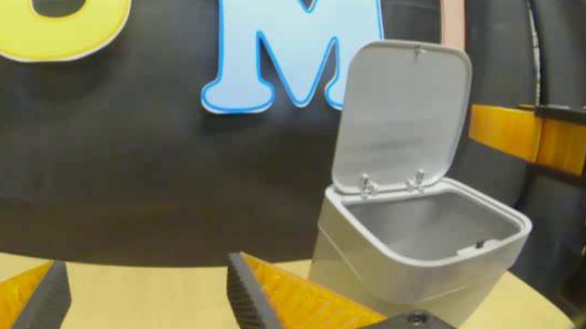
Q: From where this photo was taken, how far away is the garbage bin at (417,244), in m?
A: It's roughly 0.490 m from the lens.
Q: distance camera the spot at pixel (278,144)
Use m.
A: About 0.603 m.
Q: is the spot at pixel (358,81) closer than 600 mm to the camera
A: yep
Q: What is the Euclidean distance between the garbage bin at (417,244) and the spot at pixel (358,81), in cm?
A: Around 29.3 cm, point to point.
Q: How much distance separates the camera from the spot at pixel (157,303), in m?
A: Roughly 0.518 m.
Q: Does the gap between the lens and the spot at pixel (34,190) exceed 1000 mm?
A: nope
